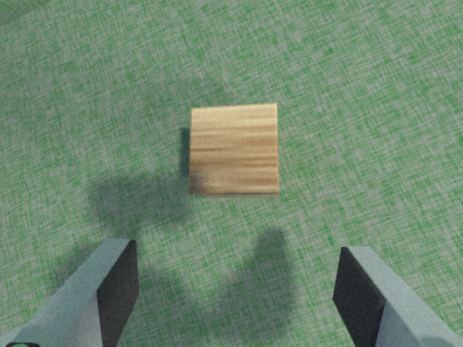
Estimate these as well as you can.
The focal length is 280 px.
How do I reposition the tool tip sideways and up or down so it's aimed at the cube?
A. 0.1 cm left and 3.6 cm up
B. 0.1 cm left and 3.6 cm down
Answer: A.
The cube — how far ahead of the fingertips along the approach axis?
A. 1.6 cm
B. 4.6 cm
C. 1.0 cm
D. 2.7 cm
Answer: B.
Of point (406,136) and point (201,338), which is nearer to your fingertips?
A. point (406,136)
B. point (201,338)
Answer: B.
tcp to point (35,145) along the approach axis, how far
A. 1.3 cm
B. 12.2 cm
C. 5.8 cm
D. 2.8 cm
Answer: B.
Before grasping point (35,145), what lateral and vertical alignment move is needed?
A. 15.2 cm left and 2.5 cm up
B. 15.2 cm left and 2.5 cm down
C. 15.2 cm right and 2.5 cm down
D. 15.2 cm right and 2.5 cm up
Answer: A.
